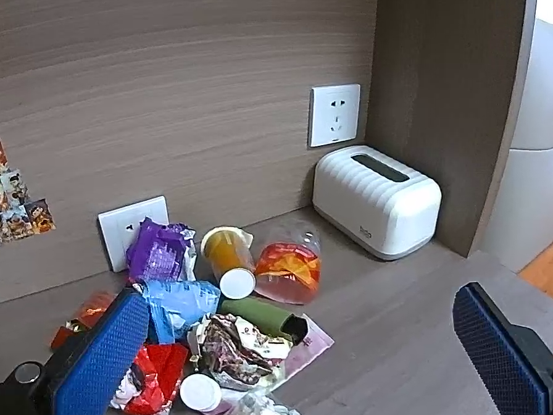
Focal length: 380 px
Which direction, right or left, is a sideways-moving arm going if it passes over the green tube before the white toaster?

Right.

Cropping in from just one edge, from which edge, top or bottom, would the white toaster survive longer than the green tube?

Bottom.

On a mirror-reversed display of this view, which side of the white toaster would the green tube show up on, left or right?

Right.

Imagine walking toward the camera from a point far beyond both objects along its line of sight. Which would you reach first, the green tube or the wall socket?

The wall socket.

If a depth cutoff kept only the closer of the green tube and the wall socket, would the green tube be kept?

Yes.

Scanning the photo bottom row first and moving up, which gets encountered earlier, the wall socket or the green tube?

The green tube.

